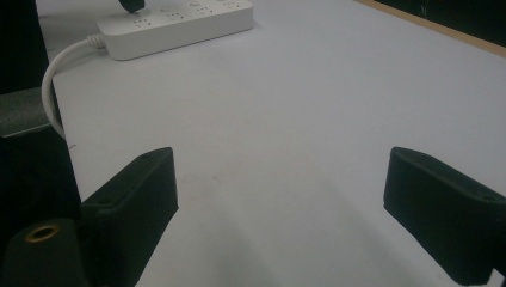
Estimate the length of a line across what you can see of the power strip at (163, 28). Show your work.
Actual size ≈ 19.3 cm
Edge pixels: (104, 39), (252, 13)
Size in the image = √((252 − 104)² + (39 − 13)²) = 150 px
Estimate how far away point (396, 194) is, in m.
0.094
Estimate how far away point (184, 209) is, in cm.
17.0
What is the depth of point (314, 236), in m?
0.159
